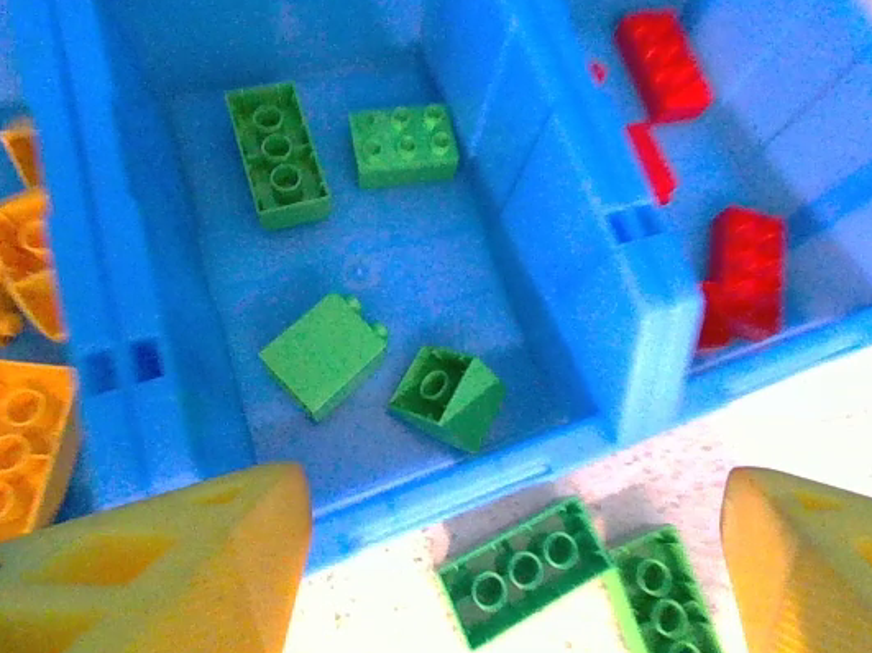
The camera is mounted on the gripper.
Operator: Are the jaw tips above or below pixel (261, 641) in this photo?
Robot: above
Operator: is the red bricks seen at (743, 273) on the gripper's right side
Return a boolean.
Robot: true
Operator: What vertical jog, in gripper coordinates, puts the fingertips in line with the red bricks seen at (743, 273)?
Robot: down: 0.075 m
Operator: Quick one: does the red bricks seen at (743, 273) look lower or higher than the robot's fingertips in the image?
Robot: higher
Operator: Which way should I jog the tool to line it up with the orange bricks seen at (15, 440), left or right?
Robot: left
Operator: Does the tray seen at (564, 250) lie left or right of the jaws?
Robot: right
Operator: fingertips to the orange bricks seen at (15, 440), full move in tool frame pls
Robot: left: 0.177 m; down: 0.084 m; forward: 0.101 m
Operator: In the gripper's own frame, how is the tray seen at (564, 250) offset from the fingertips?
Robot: right: 0.018 m; down: 0.031 m; forward: 0.150 m
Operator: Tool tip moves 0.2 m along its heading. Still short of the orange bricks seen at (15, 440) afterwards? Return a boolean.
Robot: false
